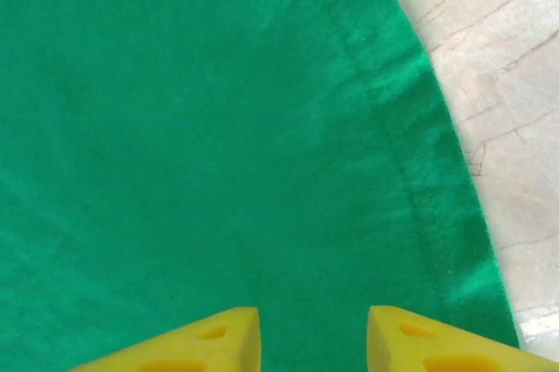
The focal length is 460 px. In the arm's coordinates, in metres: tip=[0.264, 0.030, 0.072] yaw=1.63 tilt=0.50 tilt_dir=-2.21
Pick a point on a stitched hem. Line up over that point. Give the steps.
Stitched hem: pixel (404, 110)
Spot straight below the gripper: (386, 238)
Gap right in the picture ≈ 0.005 m
Gap up in the picture ≈ 0.042 m
Picture right, in the arm's axes = (cos(yaw), sin(yaw)) = (cos(1.63), sin(1.63)) = (-0.059, 0.998)
Picture up, in the arm's axes = (-sin(yaw), cos(yaw)) = (-0.998, -0.059)
Move = gap right × picture right + gap up × picture up = 0.005 × (-0.059, 0.998) + 0.042 × (-0.998, -0.059) = (-0.042, 0.003) m
Goal = tip + move = (0.264, 0.030) + (-0.042, 0.003) = (0.222, 0.033) m
Distance to move = √((-0.042)² + 0.003²) = 0.042 m
Lined up before moving (within 0.02 m)? 0.042 ≥ 0.02, so no
